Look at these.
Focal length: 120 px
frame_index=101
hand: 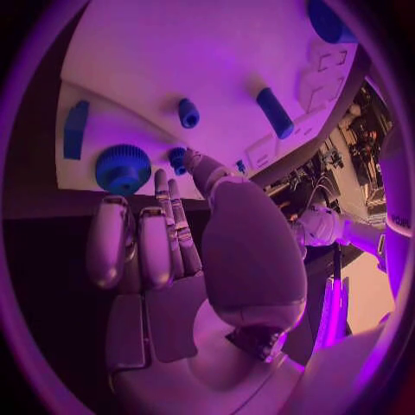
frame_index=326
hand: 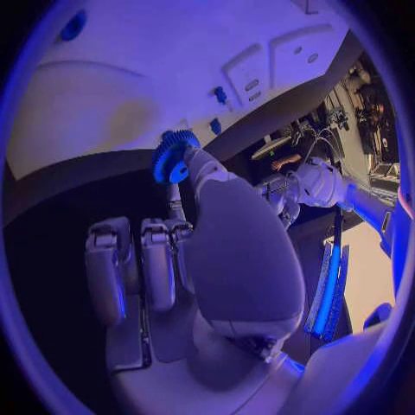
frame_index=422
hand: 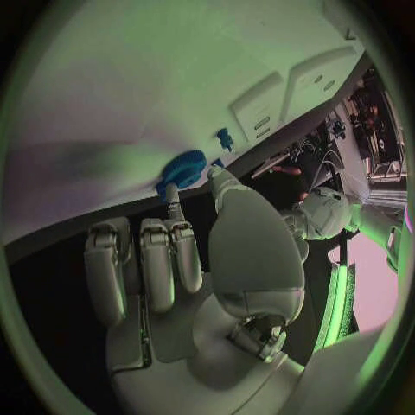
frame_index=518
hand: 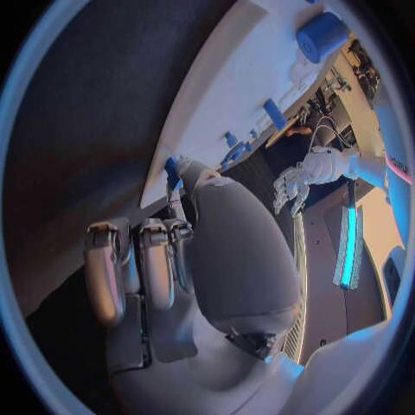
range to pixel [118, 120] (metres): 0.055
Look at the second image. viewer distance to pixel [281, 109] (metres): 0.265
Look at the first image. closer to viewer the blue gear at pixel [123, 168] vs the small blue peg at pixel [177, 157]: blue gear
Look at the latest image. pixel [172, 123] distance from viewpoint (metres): 0.081
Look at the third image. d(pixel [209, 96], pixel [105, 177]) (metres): 0.099
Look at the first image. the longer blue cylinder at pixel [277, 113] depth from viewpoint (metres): 0.071
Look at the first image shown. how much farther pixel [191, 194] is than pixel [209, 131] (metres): 0.151
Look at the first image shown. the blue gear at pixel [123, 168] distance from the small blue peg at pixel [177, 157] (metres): 0.054
